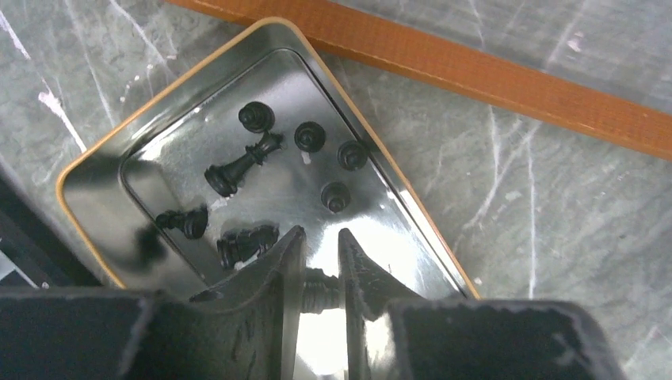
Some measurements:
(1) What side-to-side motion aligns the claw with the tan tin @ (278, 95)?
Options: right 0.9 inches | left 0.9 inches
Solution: left 0.9 inches
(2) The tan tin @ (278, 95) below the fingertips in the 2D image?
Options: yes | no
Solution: no
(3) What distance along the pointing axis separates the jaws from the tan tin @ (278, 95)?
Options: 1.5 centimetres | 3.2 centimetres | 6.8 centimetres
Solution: 6.8 centimetres
